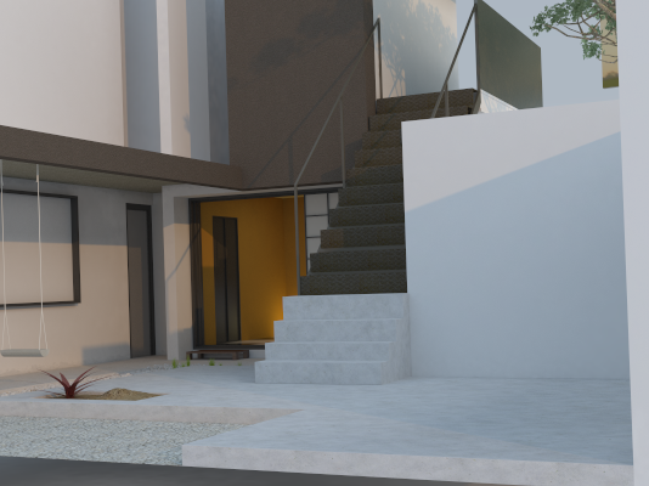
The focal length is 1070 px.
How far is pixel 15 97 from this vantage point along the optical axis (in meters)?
11.9

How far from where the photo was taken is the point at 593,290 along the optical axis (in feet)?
29.1

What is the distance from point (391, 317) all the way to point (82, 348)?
493 cm

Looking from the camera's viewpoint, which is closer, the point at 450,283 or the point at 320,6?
the point at 450,283

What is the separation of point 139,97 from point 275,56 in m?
2.85

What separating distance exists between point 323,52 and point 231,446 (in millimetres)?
7327

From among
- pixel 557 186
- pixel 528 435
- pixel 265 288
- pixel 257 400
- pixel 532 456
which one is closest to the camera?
pixel 532 456

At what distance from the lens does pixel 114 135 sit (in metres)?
13.6

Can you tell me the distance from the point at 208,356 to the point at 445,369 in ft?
16.0

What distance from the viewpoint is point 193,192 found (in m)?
13.2

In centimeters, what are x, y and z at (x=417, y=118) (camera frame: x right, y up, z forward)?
(100, 135, 1176)

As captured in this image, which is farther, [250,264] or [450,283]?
[250,264]

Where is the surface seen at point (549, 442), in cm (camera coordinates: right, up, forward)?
(114, -102, 552)

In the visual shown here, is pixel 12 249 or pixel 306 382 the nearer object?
pixel 306 382

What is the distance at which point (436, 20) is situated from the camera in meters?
14.5

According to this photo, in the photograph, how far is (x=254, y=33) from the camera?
12.6 m

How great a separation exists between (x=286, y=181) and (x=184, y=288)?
2146mm

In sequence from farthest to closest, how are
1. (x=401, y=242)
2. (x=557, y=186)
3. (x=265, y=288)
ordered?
(x=265, y=288), (x=401, y=242), (x=557, y=186)

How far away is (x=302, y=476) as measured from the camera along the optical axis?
8.86 metres

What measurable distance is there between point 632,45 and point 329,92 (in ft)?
24.5

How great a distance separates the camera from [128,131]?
47.8 ft

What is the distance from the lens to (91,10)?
13.3m

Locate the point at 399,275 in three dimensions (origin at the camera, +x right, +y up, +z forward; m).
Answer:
(0.67, -0.29, 9.72)
